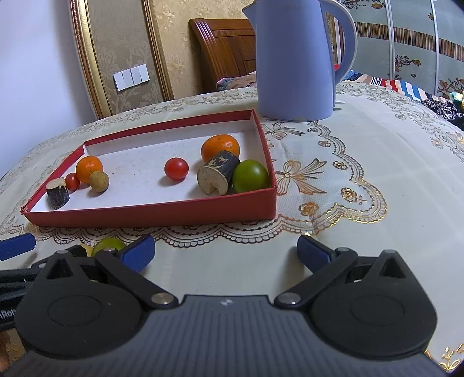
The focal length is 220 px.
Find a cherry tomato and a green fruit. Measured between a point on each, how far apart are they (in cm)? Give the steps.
Cherry tomato: at (176, 168), depth ≈ 23.4 cm
Green fruit: at (250, 174), depth ≈ 19.0 cm
Gap across the image ≈ 7.6 cm
Depth gap = 23.4 − 19.0 = 4.4 cm
Distance = √(gap across the image² + depth gap²) = √(7.6² + 4.4²) = 8.8 cm
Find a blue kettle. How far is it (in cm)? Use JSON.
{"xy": [297, 77], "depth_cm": 31.2}
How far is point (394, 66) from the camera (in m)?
2.08
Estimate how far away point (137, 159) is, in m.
0.31
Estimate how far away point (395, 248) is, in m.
0.13
